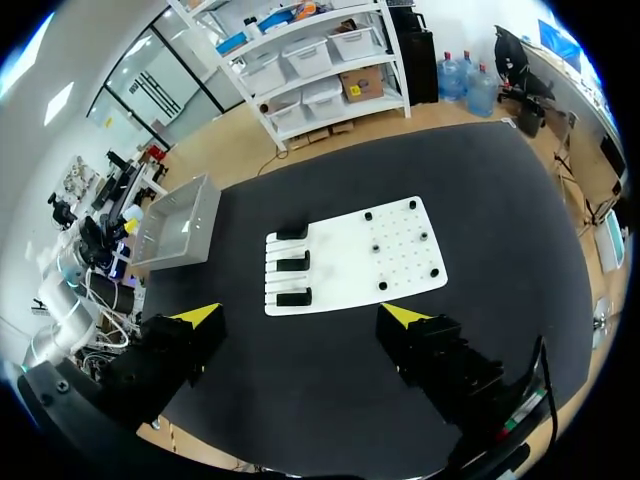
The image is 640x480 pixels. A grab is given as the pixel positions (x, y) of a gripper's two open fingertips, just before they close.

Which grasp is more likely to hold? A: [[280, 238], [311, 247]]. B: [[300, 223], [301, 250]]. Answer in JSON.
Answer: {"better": "B", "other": "slips"}

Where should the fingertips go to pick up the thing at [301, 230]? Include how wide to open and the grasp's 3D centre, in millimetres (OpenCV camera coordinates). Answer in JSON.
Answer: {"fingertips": [[278, 244], [318, 228]], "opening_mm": 82, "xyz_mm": [-18, 7, 382]}

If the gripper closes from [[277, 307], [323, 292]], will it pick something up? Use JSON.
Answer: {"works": true}

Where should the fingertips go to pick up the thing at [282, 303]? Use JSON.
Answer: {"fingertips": [[299, 288], [299, 313]]}

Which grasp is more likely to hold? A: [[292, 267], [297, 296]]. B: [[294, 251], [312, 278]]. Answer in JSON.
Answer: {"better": "B", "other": "finger_hits_object"}

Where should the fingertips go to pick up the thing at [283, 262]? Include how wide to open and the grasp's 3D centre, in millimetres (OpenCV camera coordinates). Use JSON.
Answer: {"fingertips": [[297, 255], [299, 278]], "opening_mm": 41, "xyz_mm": [-16, 55, 349]}

